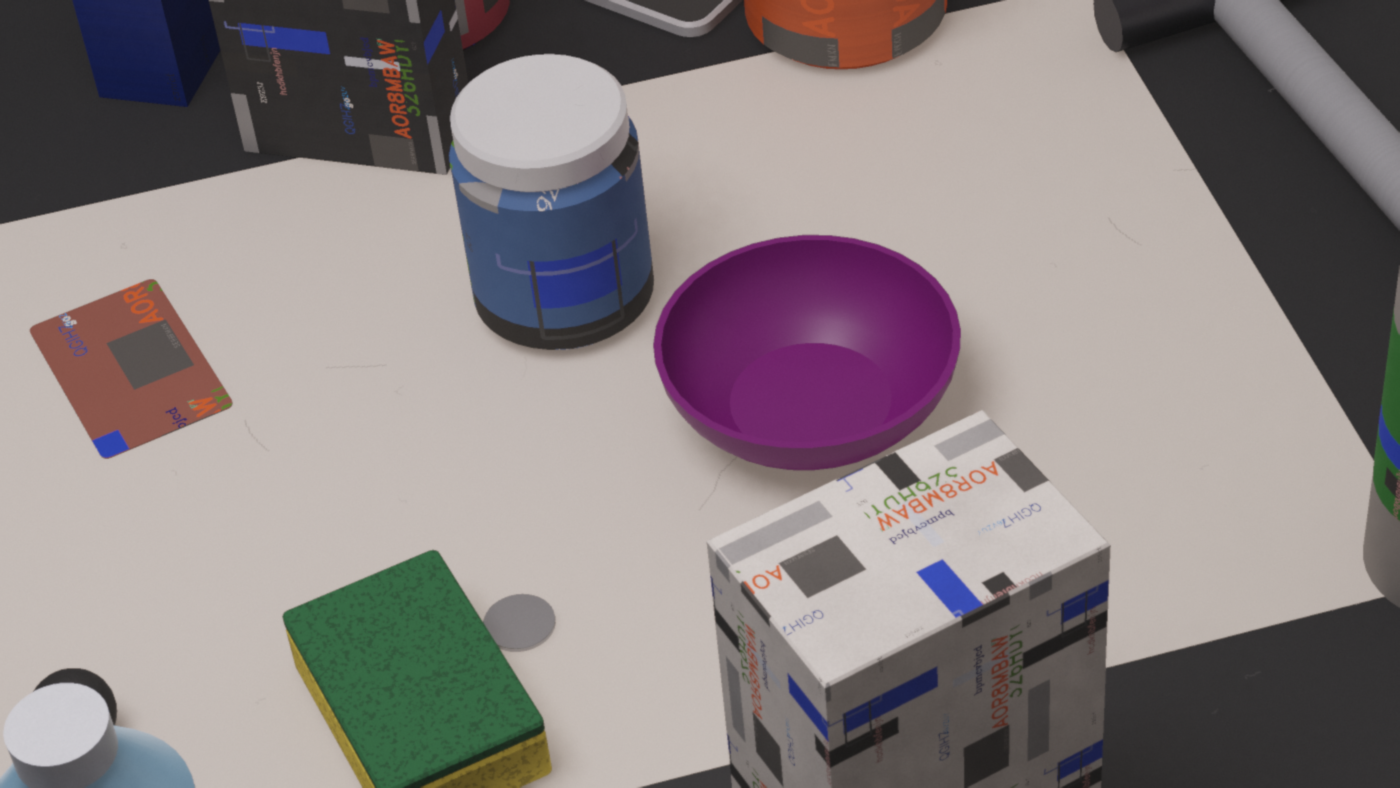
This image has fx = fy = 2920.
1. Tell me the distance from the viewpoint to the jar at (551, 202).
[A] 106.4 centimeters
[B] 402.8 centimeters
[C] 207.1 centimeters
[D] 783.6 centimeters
[A] 106.4 centimeters
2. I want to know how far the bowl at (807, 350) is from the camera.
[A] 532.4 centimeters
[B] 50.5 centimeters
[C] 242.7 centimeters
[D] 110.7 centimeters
[D] 110.7 centimeters
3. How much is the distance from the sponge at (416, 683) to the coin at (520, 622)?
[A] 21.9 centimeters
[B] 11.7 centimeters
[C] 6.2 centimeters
[C] 6.2 centimeters
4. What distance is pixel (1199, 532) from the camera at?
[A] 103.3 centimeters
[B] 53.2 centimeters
[A] 103.3 centimeters
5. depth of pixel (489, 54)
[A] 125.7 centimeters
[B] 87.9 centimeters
[A] 125.7 centimeters
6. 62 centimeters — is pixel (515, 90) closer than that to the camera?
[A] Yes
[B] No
[B] No
